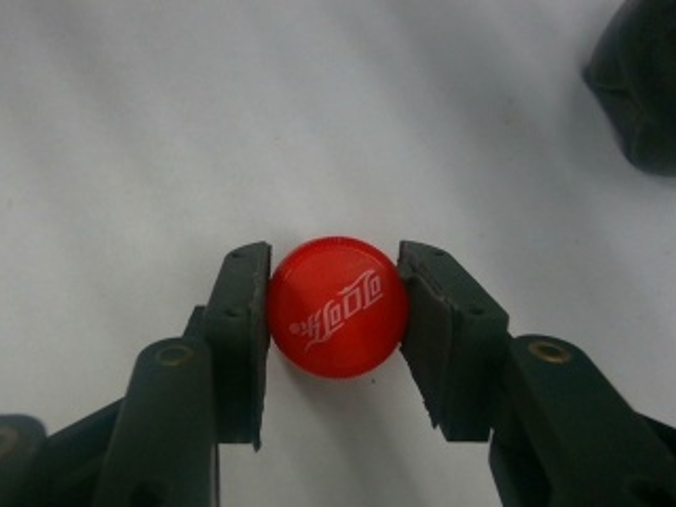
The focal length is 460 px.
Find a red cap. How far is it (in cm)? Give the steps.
Position in the image: (336, 307)
Opposite edges: (338, 237), (338, 377)
Span in the image = 377 - 237 = 140 px
Actual span ~ 2.7 cm
Distance from the camera = focal length * actual span / span in the image = 460 * 2.7 / 140 = 8.9 cm
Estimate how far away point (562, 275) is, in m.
0.12
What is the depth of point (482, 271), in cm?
11.7
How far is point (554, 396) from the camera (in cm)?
6.0
